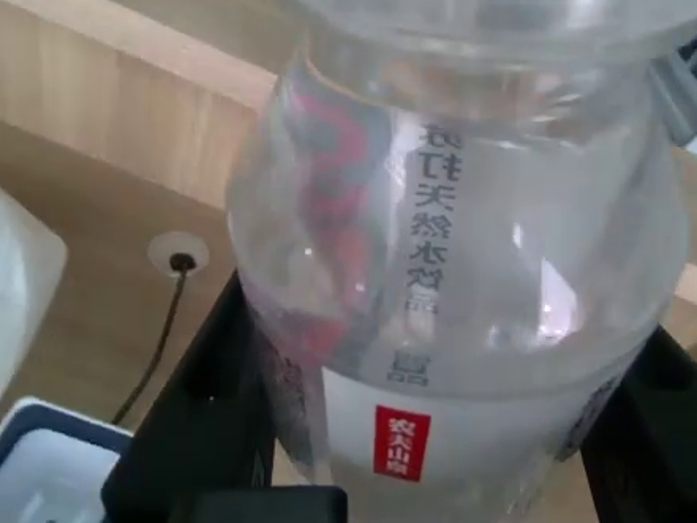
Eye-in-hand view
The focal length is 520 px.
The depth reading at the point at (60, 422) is 314 mm.
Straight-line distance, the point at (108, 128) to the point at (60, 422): 327 mm.
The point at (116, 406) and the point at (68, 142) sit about 299 mm from each other.
